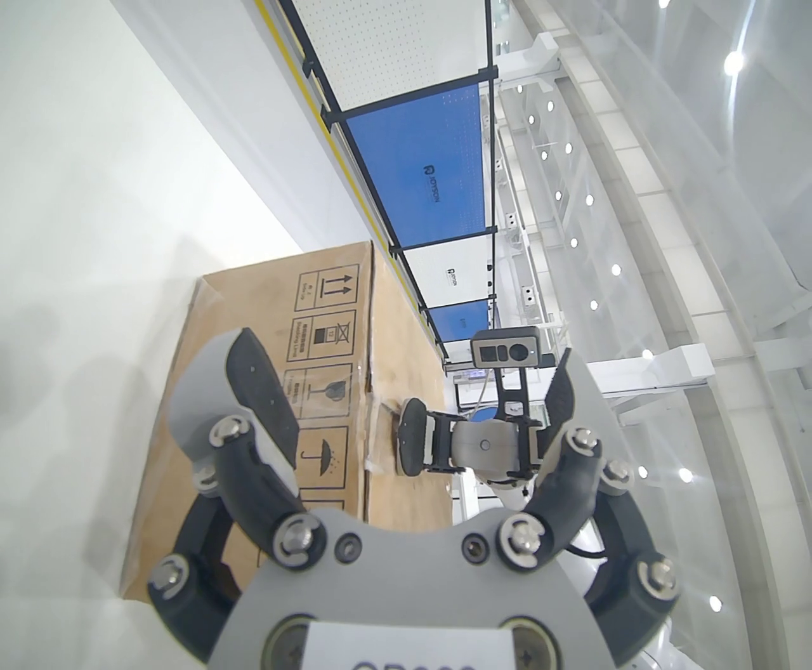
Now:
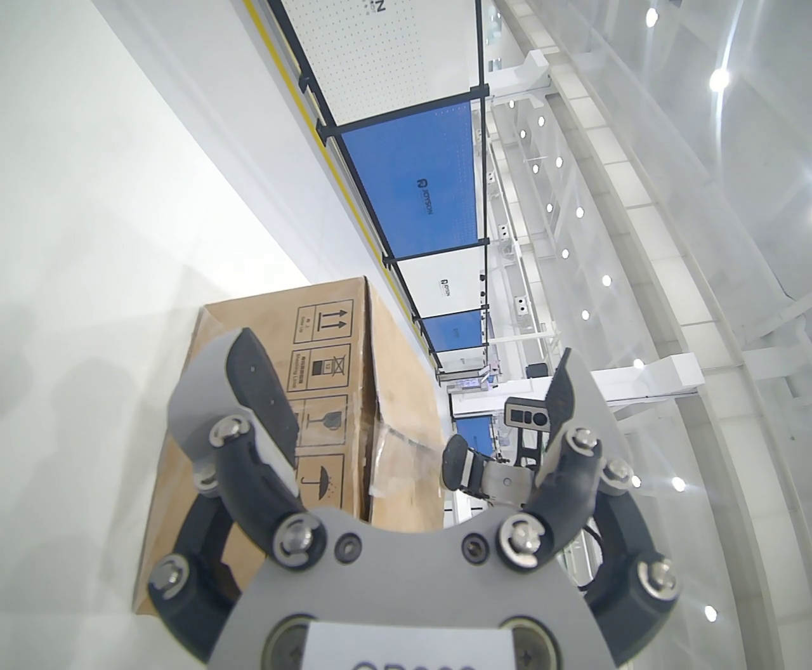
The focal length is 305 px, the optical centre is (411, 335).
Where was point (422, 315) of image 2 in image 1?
[429, 304]
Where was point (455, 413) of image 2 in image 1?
[462, 403]
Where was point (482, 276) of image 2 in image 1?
[489, 266]
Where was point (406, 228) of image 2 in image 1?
[412, 216]
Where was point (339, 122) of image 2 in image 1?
[343, 107]
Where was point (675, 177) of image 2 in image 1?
[688, 163]
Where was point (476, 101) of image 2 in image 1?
[484, 85]
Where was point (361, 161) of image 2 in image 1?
[367, 147]
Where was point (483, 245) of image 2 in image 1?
[491, 233]
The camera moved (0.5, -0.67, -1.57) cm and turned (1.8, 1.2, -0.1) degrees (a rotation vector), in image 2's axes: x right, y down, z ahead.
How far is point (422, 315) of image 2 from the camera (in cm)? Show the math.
In image 1: (429, 304)
Lens distortion: small
Corrected for the turn = (429, 304) rotated by (-1.8, -1.2, 0.1) degrees = (423, 314)
Parallax in x = 423 - 422 = 1 px, too small to triangulate
Depth ≈ 421.2 cm
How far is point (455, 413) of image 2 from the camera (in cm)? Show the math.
In image 1: (462, 403)
Lens distortion: small
Corrected for the turn = (462, 403) rotated by (-1.8, -1.2, 0.1) degrees = (456, 413)
Parallax in x = 456 - 455 = 1 px, too small to triangulate
Depth ≈ 659.2 cm
